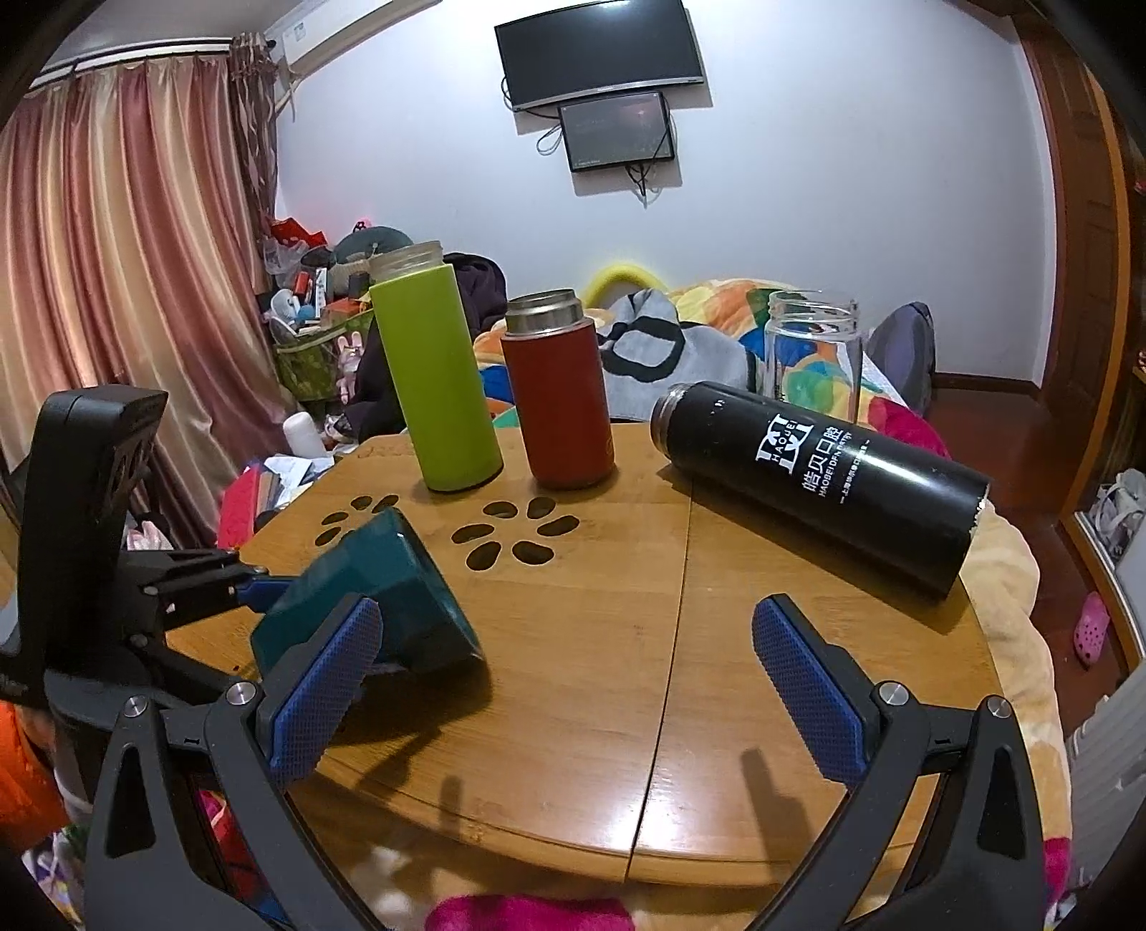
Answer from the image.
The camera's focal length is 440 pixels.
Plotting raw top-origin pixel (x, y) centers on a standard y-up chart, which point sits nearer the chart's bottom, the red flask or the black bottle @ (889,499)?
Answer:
The red flask.
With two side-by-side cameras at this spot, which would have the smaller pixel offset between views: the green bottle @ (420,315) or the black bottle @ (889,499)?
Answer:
The green bottle.
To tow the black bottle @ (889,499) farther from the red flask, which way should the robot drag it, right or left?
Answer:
Right.
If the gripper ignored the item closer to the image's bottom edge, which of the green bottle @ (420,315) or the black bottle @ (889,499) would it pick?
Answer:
The green bottle.
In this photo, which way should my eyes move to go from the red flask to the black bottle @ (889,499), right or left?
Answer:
Right.
